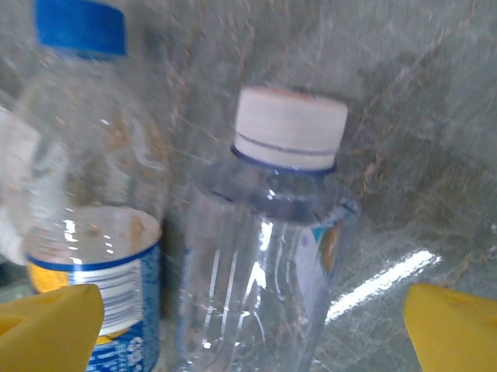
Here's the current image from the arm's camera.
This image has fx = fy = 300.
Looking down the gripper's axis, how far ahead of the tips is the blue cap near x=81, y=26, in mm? 49
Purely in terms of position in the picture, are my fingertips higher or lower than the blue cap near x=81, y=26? lower
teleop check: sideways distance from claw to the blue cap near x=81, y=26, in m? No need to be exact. 0.06 to the left
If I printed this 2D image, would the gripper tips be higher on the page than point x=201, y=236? no
